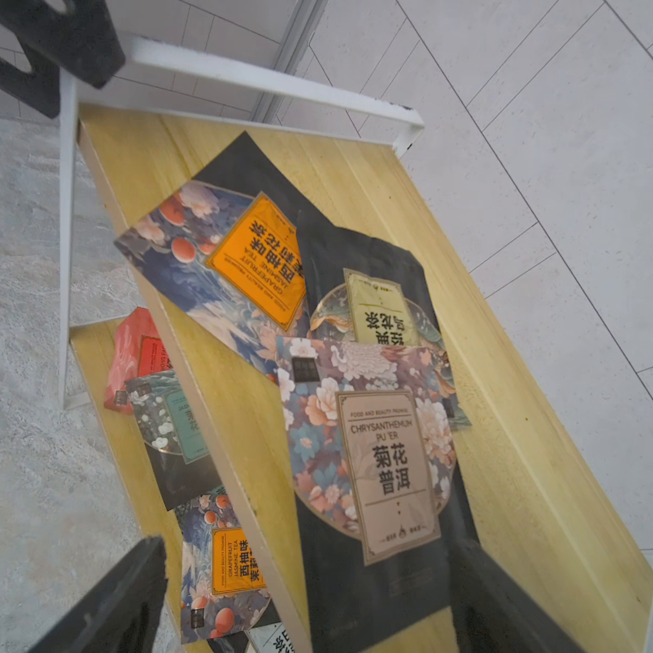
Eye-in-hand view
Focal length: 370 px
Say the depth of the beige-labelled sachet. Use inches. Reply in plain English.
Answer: I'd say 5.1 in.
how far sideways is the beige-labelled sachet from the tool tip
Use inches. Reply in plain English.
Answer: Estimate: 1.1 in right.
